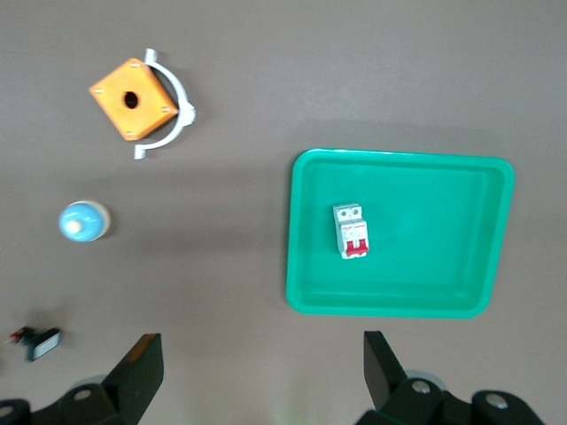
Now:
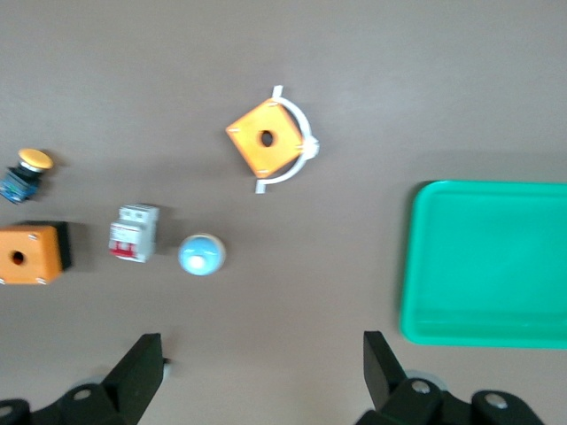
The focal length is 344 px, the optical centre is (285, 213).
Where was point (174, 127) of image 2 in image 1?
[49, 89]
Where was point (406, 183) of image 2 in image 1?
[287, 153]
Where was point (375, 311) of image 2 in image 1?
[263, 281]
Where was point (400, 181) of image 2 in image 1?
[281, 150]
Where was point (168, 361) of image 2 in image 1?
[57, 331]
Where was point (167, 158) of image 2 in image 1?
[45, 121]
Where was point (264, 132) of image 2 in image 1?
[128, 93]
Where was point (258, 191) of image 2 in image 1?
[136, 157]
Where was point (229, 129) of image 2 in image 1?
[92, 90]
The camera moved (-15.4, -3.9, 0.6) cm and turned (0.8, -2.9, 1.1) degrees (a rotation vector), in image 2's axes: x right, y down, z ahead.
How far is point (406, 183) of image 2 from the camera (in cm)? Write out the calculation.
In image 1: (287, 153)
Lens distortion: small
Without the rotation = (287, 153) rotated by (-0.8, 2.9, -1.1) degrees = (303, 158)
Shift in x = 303 - 406 = -103 px
Pixels from centre = 303 - 285 = 18 px
Depth = (focal length * move right - pixels from centre * move ahead) / shift = (344 * (-15.4) - 18 * 0.6) / (-103) = (-5297.6 - 10.8) / (-103) = -5308.4 / (-103) = 51.5 cm
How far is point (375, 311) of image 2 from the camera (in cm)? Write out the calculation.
In image 1: (263, 281)
Lens distortion: small
Without the rotation = (263, 281) rotated by (-0.8, 2.9, -1.1) degrees = (282, 286)
Shift in x = 282 - 375 = -93 px
Pixels from centre = 282 - 285 = -3 px
Depth = (focal length * move right - pixels from centre * move ahead) / shift = (344 * (-15.4) - (-3) * 0.6) / (-93) = (-5297.6 - (-1.8)) / (-93) = -5295.8 / (-93) = 56.9 cm
